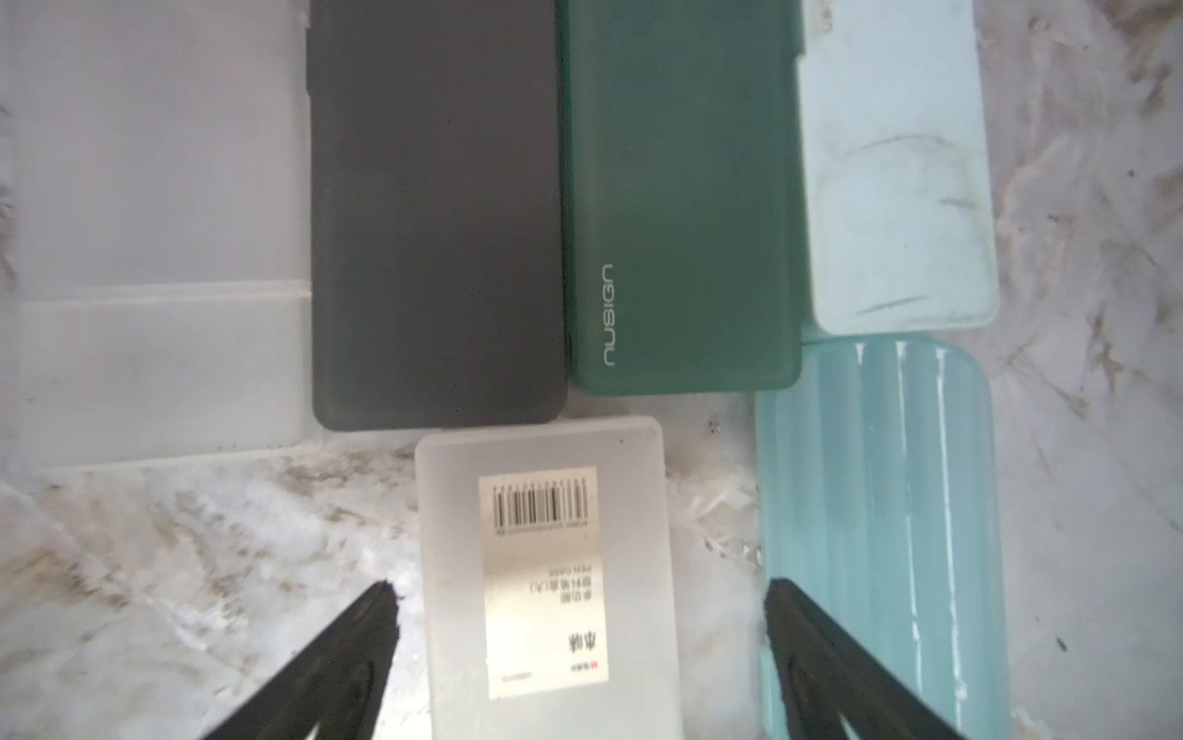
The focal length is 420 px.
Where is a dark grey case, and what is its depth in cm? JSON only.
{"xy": [435, 224], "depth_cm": 11.3}
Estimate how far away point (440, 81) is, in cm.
11.4
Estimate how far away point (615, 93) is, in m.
0.118
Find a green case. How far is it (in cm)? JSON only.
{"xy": [678, 192], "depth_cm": 12.0}
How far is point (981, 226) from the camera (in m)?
0.132
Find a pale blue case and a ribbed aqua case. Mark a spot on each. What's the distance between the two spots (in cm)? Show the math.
Pale blue case: at (897, 161), depth: about 12.8 cm
Ribbed aqua case: at (877, 512), depth: about 13.1 cm
Difference across the image: about 10.2 cm
Depth difference = 13.1 - 12.8 = 0.3 cm
Straight-line distance = sqrt(difference across the image^2 + depth difference^2) = sqrt(10.2^2 + 0.3^2) = 10.2 cm
